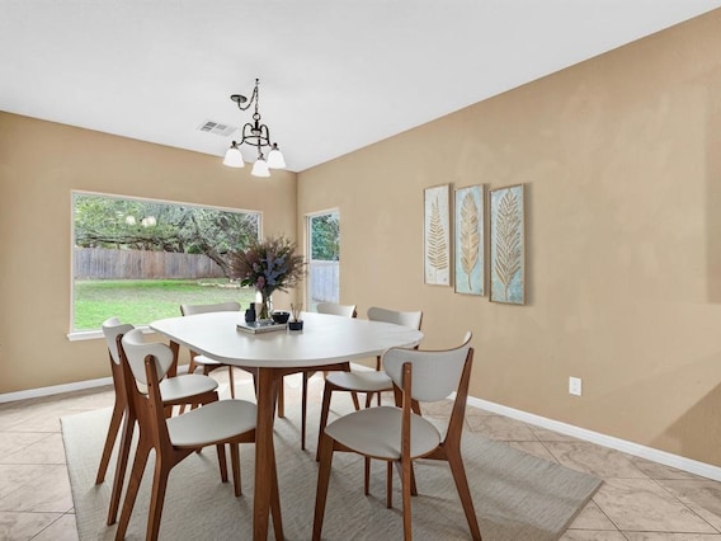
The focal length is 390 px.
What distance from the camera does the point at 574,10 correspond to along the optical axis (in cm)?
210

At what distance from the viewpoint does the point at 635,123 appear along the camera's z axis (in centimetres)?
235

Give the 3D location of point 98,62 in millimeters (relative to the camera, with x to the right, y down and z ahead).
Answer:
(-1740, -1380, 2609)

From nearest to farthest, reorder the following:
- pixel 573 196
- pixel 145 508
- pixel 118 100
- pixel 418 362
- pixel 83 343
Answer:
pixel 418 362, pixel 145 508, pixel 573 196, pixel 118 100, pixel 83 343

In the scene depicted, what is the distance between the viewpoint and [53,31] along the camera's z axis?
2.29m

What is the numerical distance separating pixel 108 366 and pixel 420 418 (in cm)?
352

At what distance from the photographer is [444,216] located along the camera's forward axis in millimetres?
3435

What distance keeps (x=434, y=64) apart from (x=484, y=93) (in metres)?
0.63

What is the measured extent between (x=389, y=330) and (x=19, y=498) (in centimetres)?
203

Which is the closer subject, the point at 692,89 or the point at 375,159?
the point at 692,89

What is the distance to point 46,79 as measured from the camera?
2841mm

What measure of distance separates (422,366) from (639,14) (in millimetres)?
2319

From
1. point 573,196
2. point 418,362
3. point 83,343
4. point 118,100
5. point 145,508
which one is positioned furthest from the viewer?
point 83,343

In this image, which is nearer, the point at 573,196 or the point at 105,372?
the point at 573,196

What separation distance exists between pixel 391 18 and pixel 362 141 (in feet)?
6.56

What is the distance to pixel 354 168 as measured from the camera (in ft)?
14.6

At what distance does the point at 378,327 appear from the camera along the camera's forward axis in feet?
7.32

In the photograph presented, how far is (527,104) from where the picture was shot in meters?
2.87

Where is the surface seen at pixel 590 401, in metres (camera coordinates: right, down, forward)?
(1.53, 0.87, 2.55)

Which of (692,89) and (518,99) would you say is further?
(518,99)

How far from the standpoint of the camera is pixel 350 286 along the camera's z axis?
458 centimetres

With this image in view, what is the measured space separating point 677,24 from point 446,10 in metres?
1.36

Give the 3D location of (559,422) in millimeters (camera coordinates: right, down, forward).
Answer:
(1399, 1066, 2701)
